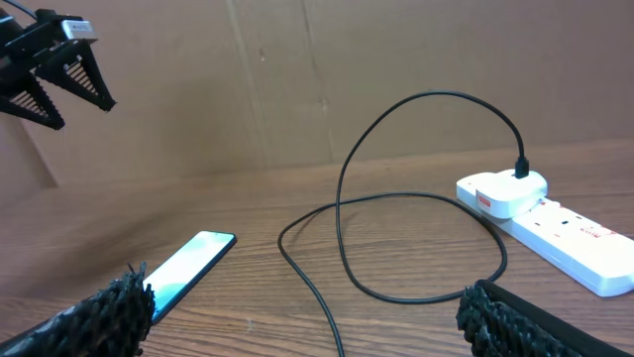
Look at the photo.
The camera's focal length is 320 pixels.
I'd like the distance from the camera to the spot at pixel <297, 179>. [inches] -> 24.3
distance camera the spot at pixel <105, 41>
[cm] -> 67.5
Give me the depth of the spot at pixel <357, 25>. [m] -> 0.542
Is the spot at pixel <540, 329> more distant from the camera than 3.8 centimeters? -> yes
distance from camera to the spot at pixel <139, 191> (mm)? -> 745
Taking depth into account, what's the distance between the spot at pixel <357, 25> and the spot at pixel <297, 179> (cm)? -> 29.2
